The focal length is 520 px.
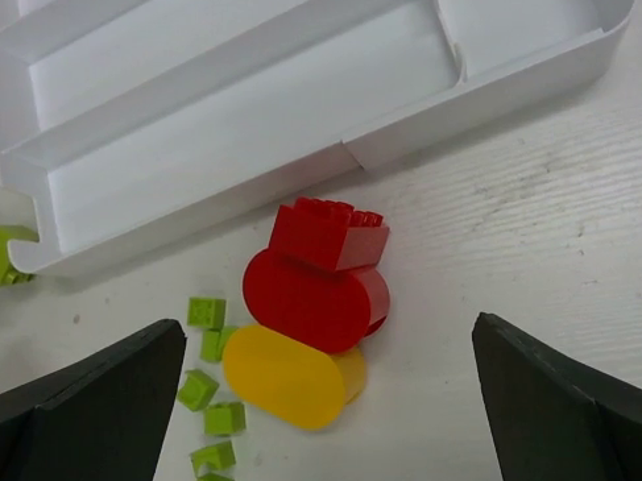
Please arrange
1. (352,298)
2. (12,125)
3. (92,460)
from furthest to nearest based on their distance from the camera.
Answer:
1. (12,125)
2. (352,298)
3. (92,460)

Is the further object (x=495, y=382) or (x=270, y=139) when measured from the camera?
(x=270, y=139)

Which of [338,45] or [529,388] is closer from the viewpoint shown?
[529,388]

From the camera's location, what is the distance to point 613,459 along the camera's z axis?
0.229 feet

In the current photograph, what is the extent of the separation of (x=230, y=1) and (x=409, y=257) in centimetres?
18.9

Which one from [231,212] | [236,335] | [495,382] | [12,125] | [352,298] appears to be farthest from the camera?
[12,125]

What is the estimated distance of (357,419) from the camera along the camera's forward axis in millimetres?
257

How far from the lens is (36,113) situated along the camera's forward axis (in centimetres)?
35.5

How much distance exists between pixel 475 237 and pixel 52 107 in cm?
28.5

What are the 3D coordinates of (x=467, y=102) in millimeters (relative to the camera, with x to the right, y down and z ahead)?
(65, -61, 231)

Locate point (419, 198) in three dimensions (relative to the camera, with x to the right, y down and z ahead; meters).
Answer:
(0.050, -0.021, 0.265)

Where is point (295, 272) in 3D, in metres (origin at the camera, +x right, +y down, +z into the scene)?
(-0.011, 0.014, 0.229)

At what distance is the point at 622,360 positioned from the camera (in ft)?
0.732

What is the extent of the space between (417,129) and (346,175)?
0.167ft

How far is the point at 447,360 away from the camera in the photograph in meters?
0.247

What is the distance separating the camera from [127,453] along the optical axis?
0.113 metres

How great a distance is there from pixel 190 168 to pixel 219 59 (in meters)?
0.063

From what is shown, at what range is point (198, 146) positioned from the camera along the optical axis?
309mm

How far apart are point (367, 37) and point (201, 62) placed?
0.300 feet

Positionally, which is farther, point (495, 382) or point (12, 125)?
point (12, 125)

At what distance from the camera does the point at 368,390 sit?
0.257 metres

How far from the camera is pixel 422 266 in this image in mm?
259

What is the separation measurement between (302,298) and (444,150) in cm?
10.7
